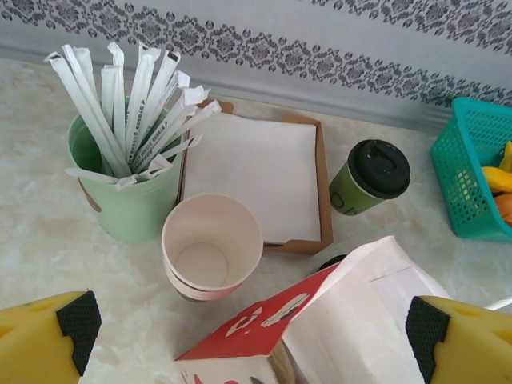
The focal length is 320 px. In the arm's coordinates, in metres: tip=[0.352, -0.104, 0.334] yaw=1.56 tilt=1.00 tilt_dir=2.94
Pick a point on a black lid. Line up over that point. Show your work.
Black lid: pixel (378, 164)
Spot straight below the gripper: (174, 354)
Offset right in the image: about 0.224 m
Offset up in the image: about 0.221 m
Image right, in the arm's axes = (cos(yaw), sin(yaw)) = (cos(1.56), sin(1.56)) = (0.011, 1.000)
Image up, in the arm's axes = (-sin(yaw), cos(yaw)) = (-1.000, 0.011)
Move = offset right * image right + offset up * image up = 0.224 * (0.011, 1.000) + 0.221 * (-1.000, 0.011) = (-0.219, 0.226) m
Goal = tip + move = (0.352, -0.104) + (-0.219, 0.226) = (0.133, 0.122) m
Length of the move = sqrt((-0.219)^2 + 0.226^2) = 0.315 m
Lined up before moving (within 0.02 m)? 0.315 >= 0.02, so no
